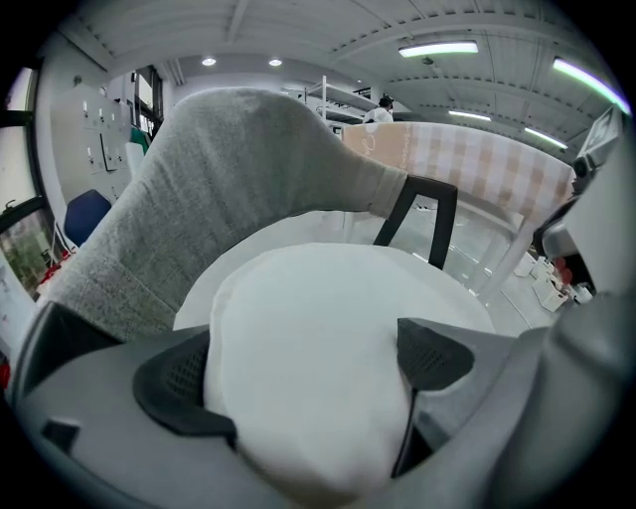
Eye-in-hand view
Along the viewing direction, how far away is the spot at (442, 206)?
Roughly 9.6 in from the viewpoint.
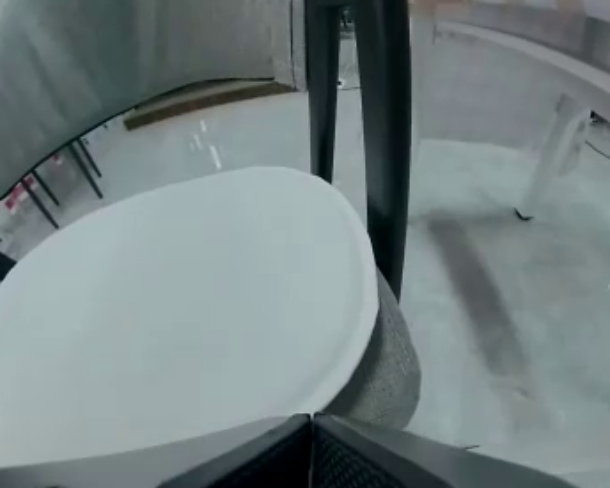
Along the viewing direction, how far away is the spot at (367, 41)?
Roughly 5.0 in from the viewpoint.
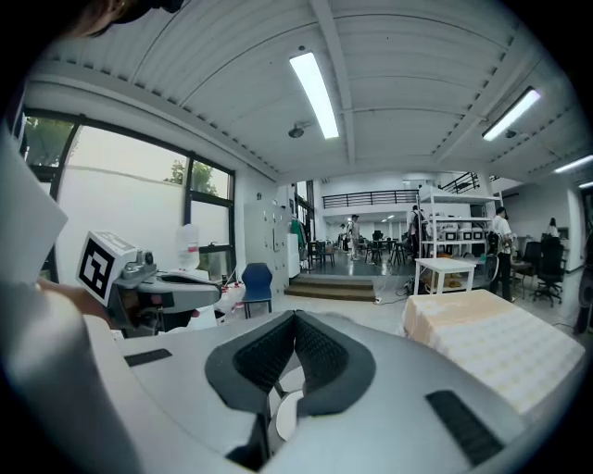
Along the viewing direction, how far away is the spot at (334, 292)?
Roughly 99.9 in from the viewpoint.
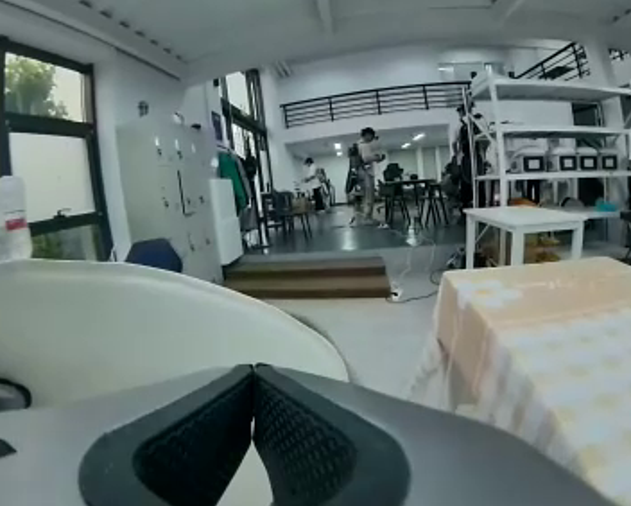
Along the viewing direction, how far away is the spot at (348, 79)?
Roughly 157.6 in from the viewpoint.
